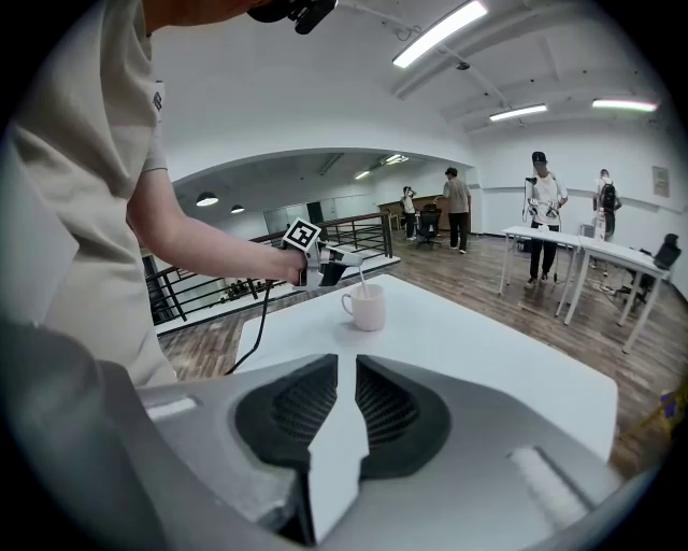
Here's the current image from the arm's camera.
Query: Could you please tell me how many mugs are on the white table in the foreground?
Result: There is one mug on the table.
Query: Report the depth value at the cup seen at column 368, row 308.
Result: 0.36m
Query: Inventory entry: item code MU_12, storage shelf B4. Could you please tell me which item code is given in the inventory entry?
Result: The item code given is MU_12.
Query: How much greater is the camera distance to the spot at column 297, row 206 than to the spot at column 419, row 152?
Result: 3.08m
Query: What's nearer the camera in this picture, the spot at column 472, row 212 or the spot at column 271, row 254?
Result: the spot at column 271, row 254
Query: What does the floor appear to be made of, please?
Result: Wood or wood-look planks.
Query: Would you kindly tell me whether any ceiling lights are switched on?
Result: Yes, several ceiling lights are switched on.
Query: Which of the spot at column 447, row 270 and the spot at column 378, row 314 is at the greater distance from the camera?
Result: the spot at column 447, row 270
